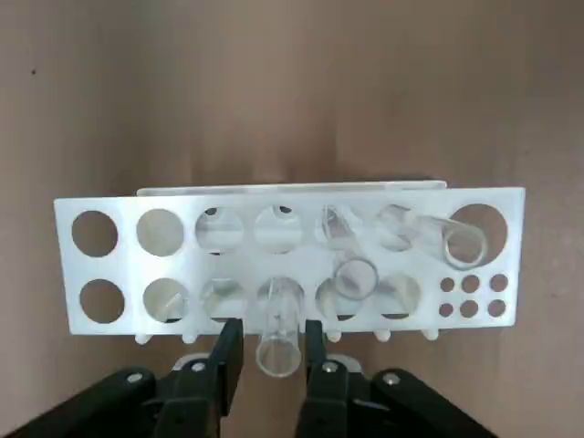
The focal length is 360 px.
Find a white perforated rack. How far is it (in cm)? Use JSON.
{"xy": [129, 266], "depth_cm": 17.0}
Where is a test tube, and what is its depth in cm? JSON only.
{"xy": [278, 356], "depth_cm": 13.6}
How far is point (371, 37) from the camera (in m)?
0.24
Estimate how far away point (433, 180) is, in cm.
25.6
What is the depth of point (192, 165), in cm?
25.7
